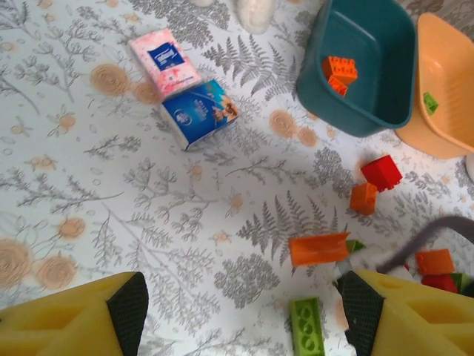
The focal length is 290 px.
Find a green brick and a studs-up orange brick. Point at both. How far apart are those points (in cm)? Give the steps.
Green brick: pixel (308, 343), depth ≈ 31.1 cm
Studs-up orange brick: pixel (364, 193), depth ≈ 37.8 cm
Gap in the image plane ≈ 18.3 cm
Depth gap = 37.8 − 31.1 = 6.7 cm
Total distance = √(gap in the image plane² + depth gap²) = √(18.3² + 6.7²) = 19.5 cm
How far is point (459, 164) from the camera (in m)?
0.52
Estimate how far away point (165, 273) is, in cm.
28.4
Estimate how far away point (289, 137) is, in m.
0.39
